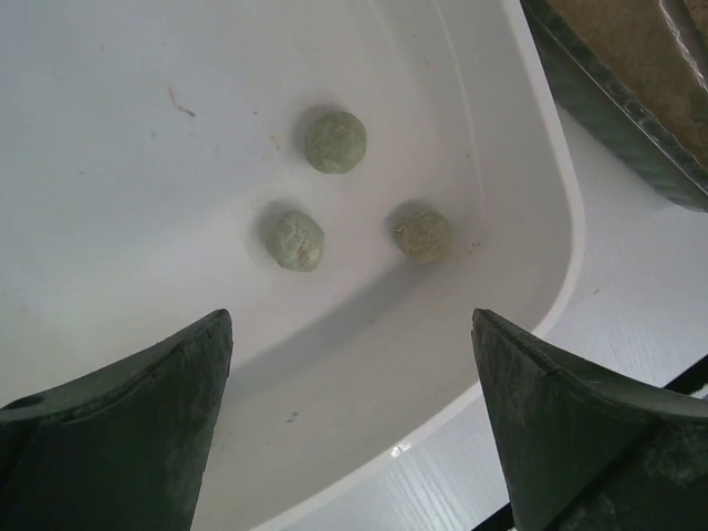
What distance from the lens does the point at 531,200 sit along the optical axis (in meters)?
0.220

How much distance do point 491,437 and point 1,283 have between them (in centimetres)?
31.1

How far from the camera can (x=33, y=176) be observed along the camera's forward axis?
0.207 m

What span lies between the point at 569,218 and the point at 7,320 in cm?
28.0

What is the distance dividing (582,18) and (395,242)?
0.147 meters

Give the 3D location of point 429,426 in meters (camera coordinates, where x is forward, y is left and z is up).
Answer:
(0.201, -0.034, -0.075)

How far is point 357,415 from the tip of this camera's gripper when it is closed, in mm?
95

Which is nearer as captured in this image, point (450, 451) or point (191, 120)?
point (191, 120)

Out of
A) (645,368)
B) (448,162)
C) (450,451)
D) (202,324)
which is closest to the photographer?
(202,324)

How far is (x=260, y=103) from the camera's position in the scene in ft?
0.754

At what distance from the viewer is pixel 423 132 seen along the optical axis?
0.828 feet

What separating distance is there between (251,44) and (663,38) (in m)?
0.201

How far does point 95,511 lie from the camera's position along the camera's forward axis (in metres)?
0.074

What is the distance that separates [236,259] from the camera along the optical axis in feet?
0.784

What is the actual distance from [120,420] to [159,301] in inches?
6.51

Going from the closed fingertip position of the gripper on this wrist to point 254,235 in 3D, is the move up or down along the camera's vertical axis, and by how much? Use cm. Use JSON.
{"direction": "up", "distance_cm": 3.6}

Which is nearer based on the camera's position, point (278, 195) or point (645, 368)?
point (278, 195)

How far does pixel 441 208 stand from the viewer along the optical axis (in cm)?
26.5

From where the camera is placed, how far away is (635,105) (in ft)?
0.745

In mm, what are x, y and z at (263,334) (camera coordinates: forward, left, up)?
(250, 54, -40)

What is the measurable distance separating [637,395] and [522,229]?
170mm

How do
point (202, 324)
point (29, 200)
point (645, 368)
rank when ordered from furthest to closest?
point (645, 368), point (29, 200), point (202, 324)

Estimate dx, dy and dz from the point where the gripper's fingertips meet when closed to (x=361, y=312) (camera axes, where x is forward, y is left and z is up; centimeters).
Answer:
(11.4, -0.5, -1.0)

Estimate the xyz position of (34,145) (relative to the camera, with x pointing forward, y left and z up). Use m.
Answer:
(0.205, 0.156, 0.058)

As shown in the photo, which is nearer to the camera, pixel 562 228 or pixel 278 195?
pixel 562 228

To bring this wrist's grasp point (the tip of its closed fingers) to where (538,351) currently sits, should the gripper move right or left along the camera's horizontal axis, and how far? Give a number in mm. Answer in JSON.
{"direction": "right", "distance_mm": 45}

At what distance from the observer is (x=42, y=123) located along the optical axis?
0.205m
